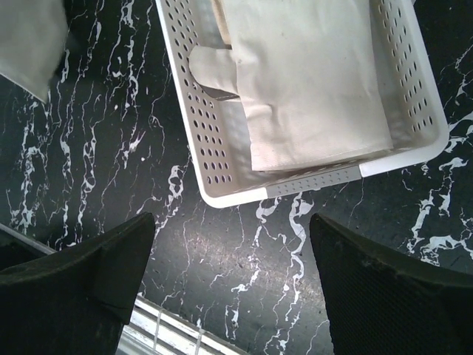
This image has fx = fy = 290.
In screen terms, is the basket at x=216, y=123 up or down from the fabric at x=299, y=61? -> down
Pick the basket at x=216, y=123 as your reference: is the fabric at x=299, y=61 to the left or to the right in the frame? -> right
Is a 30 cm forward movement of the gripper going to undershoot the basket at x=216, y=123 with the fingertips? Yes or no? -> no
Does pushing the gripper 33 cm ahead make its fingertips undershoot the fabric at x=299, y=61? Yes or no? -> no
